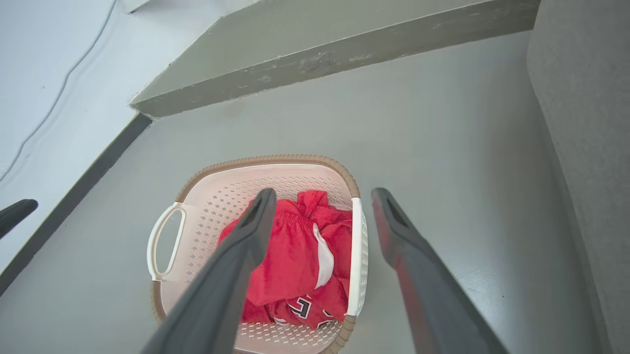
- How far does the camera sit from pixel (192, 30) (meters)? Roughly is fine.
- 0.67 m, roughly.
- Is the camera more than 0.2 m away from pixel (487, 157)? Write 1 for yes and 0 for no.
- 1
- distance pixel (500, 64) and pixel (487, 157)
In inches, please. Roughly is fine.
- About 7 in apart.
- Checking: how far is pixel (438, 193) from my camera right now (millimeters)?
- The depth is 355 mm.
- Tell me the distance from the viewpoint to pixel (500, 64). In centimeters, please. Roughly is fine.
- Close to 40 cm.
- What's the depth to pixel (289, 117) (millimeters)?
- It's roughly 531 mm from the lens.
